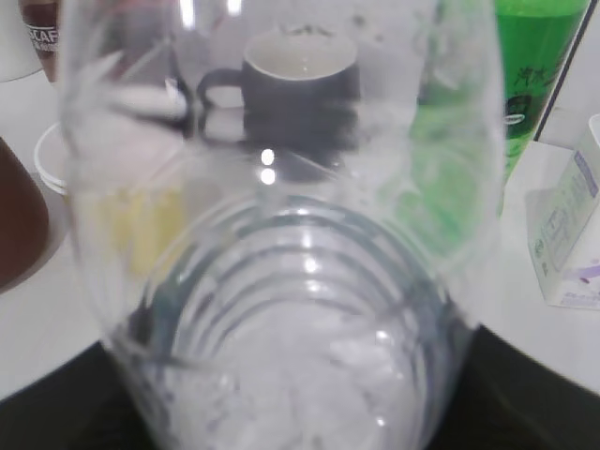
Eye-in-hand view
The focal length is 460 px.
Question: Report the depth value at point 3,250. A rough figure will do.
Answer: 25 cm

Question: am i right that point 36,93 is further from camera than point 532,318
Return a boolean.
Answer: true

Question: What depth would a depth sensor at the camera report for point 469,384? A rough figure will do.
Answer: 7 cm

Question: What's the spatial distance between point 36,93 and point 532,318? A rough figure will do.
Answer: 44 cm

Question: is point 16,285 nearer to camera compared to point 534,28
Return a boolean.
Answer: false

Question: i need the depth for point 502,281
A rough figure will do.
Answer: 27 cm

